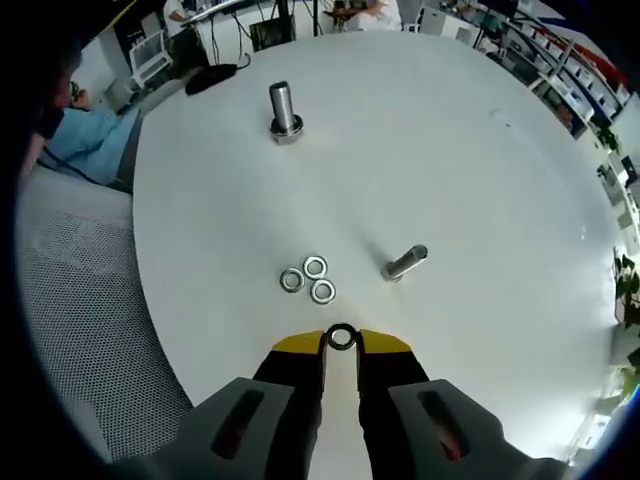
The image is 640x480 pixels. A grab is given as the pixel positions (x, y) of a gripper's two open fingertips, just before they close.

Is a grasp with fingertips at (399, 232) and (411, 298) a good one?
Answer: Yes

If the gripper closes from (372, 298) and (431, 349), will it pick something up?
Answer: No

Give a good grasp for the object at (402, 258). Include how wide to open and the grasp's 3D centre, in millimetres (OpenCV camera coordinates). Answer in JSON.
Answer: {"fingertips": [[374, 291], [429, 240]], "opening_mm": 54, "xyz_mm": [46, 18, 134]}

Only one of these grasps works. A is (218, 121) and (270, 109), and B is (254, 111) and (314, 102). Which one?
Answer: B

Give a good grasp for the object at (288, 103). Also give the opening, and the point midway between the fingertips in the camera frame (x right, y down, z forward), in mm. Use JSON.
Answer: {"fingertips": [[254, 115], [314, 107]], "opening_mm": 62, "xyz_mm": [-52, -128, 178]}

